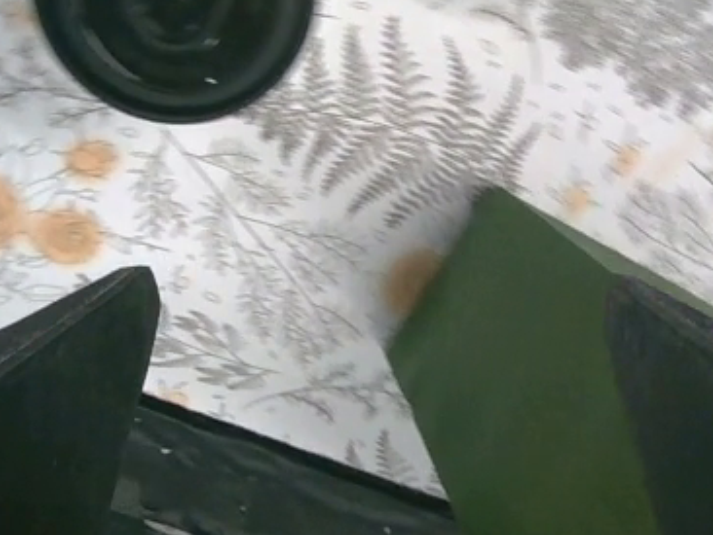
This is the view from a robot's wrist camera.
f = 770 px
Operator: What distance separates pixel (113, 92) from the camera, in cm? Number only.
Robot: 24.1
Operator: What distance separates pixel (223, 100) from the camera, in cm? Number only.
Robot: 24.4
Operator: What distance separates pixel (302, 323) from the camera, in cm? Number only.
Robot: 40.4
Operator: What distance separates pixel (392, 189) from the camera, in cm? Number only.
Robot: 38.4
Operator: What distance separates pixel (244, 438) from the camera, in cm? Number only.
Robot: 42.9
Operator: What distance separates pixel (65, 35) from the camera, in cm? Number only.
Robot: 22.9
